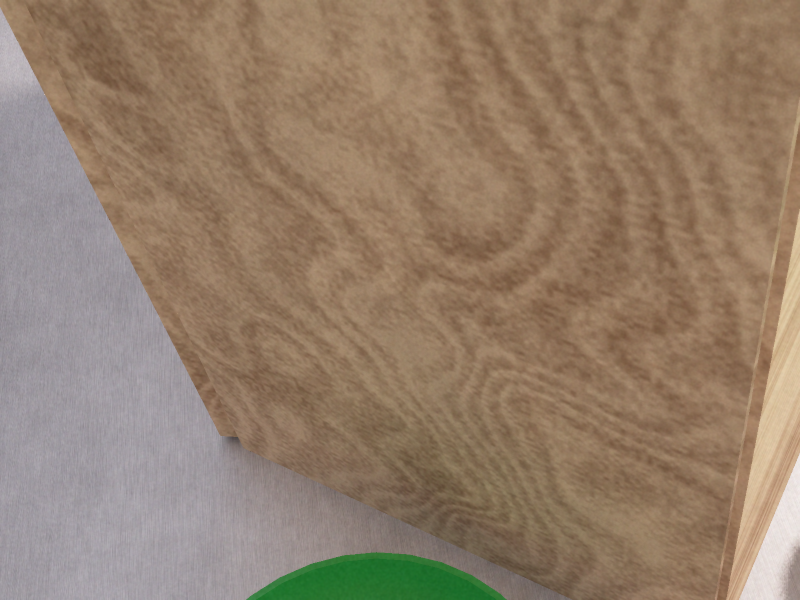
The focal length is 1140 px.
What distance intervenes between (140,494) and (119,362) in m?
0.09

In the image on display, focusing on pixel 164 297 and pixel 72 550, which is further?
pixel 72 550

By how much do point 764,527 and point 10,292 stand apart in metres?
0.45

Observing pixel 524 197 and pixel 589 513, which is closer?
pixel 524 197

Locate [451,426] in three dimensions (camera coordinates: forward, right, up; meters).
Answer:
(0.446, 0.020, -0.049)

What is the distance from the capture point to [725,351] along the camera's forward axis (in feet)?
1.05

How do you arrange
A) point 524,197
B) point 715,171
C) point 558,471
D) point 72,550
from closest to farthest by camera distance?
1. point 715,171
2. point 524,197
3. point 558,471
4. point 72,550

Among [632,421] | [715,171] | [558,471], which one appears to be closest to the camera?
[715,171]

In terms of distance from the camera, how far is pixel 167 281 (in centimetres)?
48.2

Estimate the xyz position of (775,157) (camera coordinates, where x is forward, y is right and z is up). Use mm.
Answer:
(256, 84, 32)

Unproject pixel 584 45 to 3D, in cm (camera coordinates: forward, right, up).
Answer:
(26.0, 4.2, 5.8)

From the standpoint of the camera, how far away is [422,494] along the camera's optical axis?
514mm

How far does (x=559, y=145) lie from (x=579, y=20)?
4.2 centimetres

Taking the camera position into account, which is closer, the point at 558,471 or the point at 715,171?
the point at 715,171

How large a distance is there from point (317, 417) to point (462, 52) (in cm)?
25.9

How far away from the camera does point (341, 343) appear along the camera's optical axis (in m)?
0.44

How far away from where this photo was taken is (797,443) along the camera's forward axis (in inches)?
20.06

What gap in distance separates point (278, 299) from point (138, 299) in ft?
0.82

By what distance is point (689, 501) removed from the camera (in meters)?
0.39

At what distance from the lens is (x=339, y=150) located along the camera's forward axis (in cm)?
34.3

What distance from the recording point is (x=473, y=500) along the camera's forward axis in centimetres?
48.9

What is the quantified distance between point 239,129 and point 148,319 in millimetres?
315

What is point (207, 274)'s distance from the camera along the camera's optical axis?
456 mm
